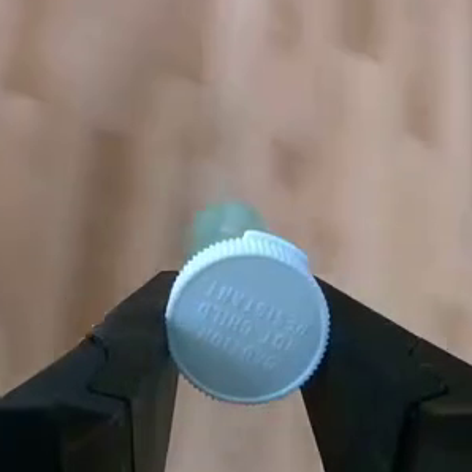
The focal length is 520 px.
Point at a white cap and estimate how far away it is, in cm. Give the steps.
Location: (247, 315)
Endpoints: (212, 246), (280, 396)
Size in the image = √((280 − 212)² + (396 − 246)²) = 165 px
Actual size ≈ 2.8 cm
Distance = focal length × actual size ÷ size in the image = 520 × 2.8 ÷ 165 = 8.8 cm
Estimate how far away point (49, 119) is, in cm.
23.3
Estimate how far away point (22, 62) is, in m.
0.23
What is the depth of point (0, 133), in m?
0.23
